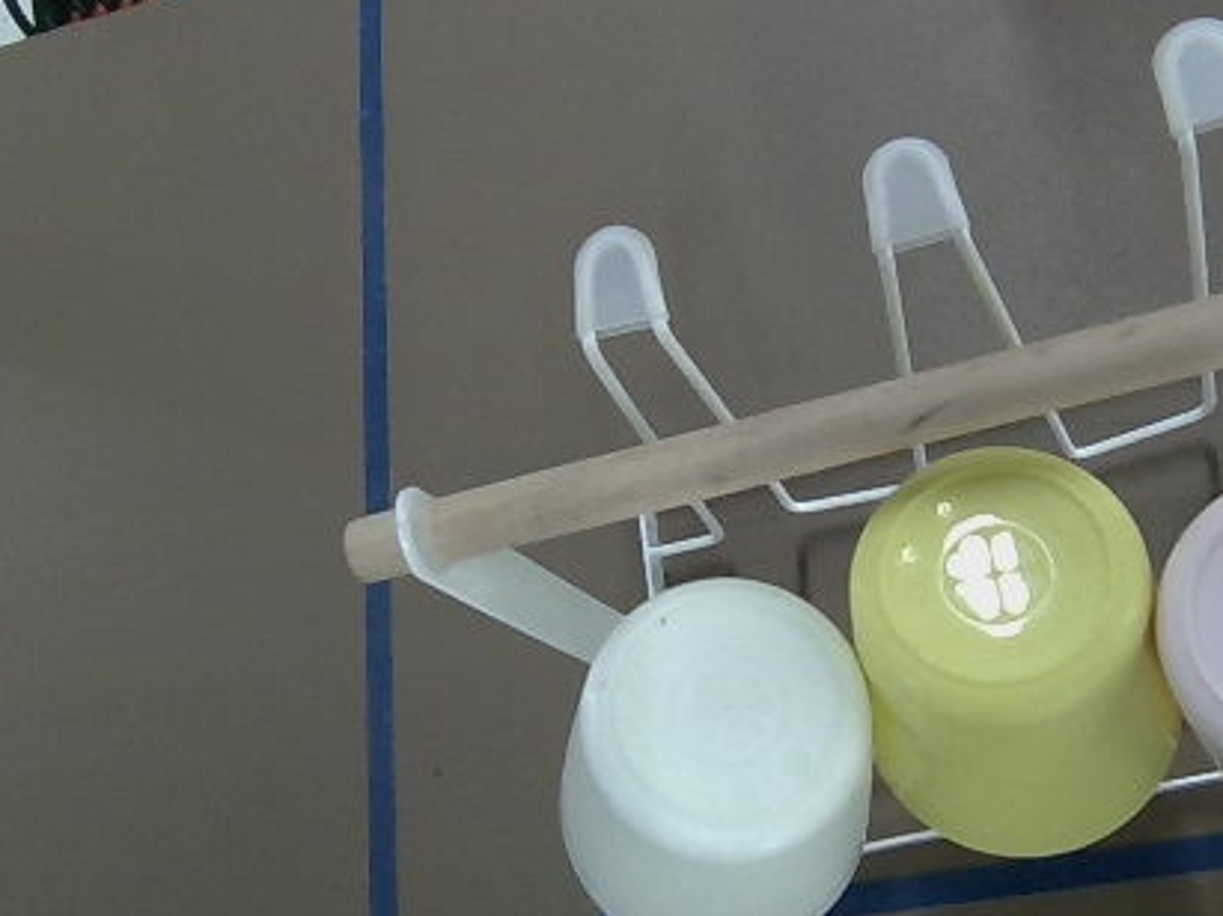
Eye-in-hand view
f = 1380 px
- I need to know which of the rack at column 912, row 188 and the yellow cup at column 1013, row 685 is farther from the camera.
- the rack
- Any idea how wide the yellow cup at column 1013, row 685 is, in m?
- about 0.054 meters
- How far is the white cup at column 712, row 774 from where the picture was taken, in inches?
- about 10.2 inches
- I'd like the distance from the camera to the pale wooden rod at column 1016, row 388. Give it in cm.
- about 25.2 centimeters
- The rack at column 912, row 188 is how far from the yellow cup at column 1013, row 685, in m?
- about 0.108 meters
